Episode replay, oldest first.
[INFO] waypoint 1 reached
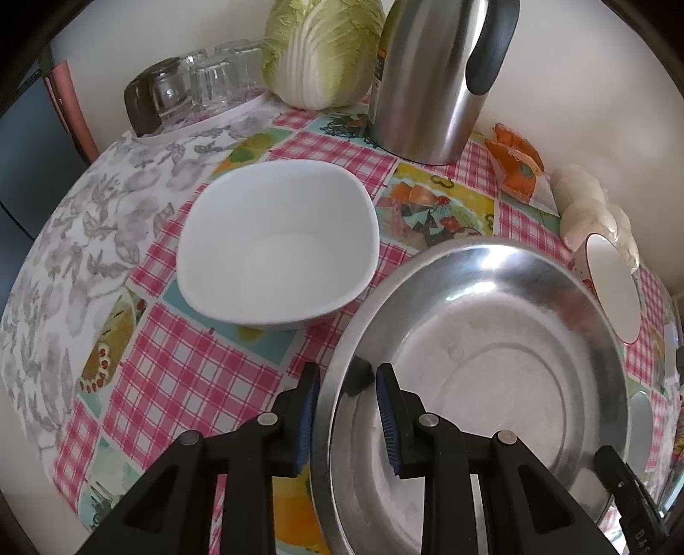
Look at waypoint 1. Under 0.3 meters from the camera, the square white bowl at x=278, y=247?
yes
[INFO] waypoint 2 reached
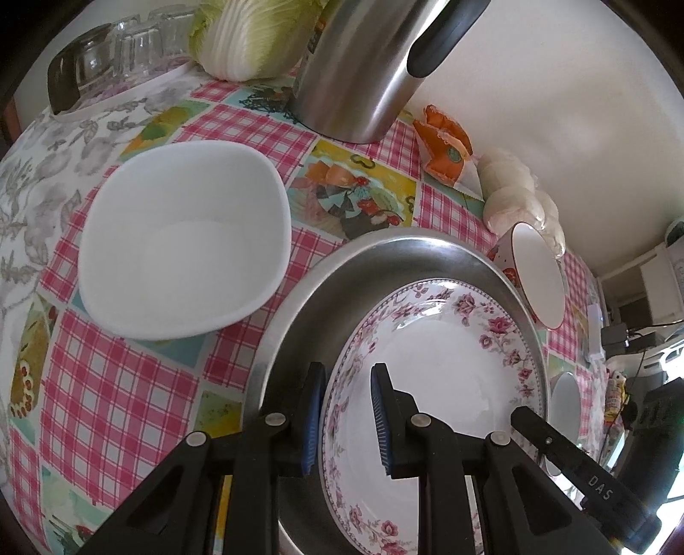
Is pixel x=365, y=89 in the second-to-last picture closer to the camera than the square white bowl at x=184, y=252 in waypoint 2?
no
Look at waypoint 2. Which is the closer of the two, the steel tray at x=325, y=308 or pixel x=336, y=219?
the steel tray at x=325, y=308
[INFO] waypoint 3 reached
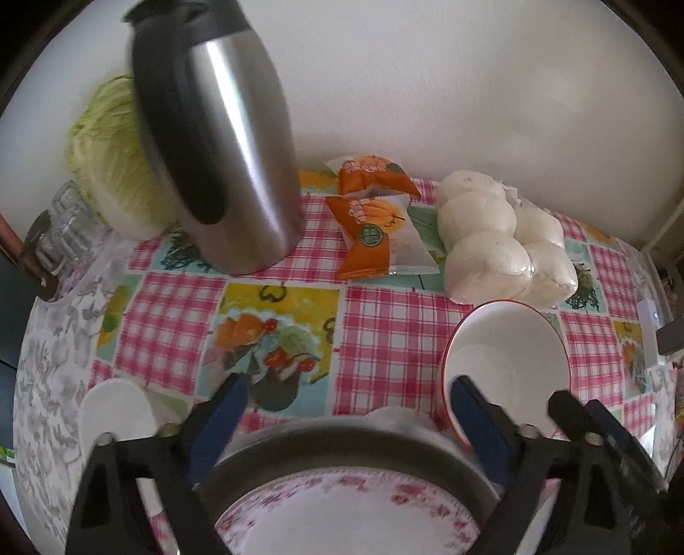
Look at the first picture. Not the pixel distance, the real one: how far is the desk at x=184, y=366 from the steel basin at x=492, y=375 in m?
0.207 meters
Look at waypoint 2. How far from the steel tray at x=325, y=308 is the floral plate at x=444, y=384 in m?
0.096 meters
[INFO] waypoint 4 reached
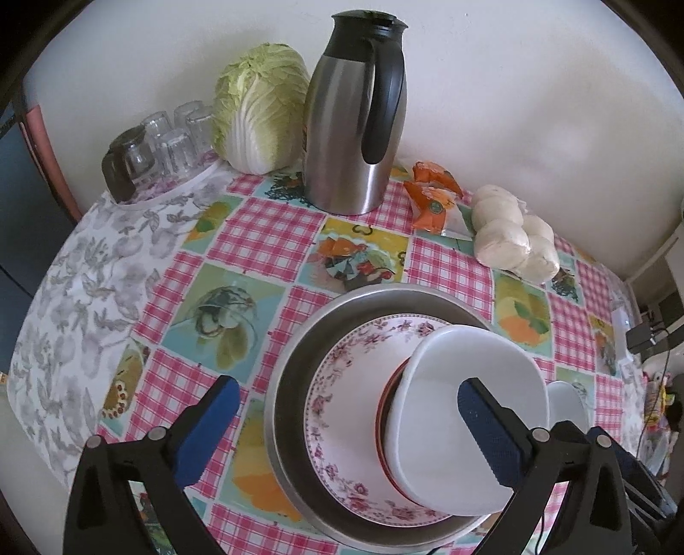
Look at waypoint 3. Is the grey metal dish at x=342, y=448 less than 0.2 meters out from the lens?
yes
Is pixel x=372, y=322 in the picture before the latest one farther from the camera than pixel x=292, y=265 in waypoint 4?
no
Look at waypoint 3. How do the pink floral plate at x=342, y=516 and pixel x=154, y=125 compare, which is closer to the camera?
pixel x=154, y=125
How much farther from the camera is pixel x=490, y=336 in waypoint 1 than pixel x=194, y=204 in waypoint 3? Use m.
0.038 meters
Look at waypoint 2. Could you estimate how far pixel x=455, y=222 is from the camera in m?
0.265 meters
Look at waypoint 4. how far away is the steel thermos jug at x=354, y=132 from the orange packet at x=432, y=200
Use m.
0.143 meters
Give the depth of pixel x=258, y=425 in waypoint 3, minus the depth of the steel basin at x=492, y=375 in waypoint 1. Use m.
0.045 meters
